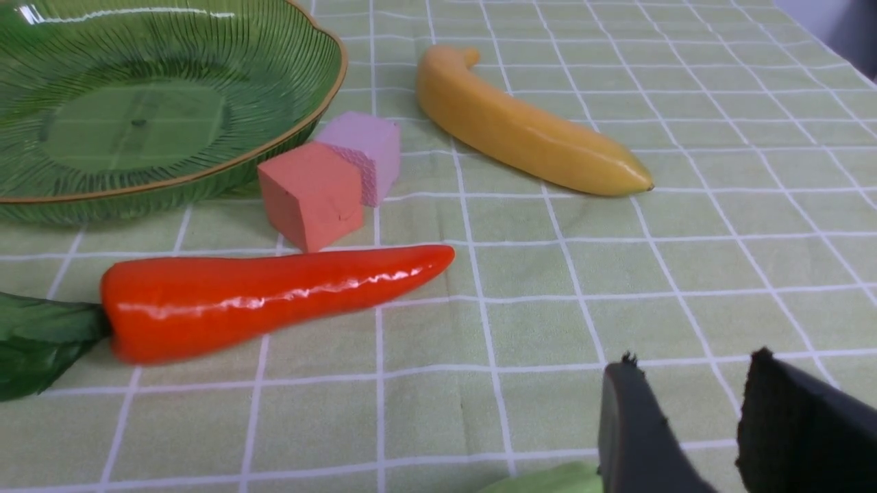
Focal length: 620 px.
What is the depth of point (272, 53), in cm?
41.4
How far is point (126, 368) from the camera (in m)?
0.25
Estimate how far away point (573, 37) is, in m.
0.47
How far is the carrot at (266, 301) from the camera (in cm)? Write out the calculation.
Actual size ~ 12.1 cm
Edge pixels: (107, 315), (415, 288)
Size in the image = sqrt((415 - 107)**2 + (315 - 288)**2) = 309 px
Distance from the camera = focal length * actual size / size in the image = 620 * 12.1 / 309 = 24.3 cm
